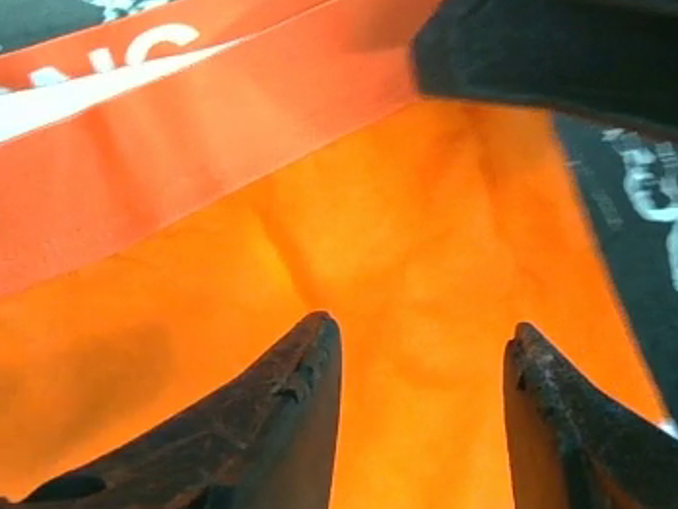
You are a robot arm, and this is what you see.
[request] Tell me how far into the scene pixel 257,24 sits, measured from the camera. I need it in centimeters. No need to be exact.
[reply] It's roughly 20 cm from the lens.
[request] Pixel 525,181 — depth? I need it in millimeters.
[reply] Roughly 233 mm from the viewpoint.
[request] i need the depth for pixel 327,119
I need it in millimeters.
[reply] Somewhere near 204 mm.
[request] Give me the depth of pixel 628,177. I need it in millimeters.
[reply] Pixel 628,177 sits about 263 mm away.
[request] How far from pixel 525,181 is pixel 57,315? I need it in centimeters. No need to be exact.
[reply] About 13 cm apart.
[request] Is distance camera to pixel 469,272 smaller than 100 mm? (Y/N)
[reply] N.
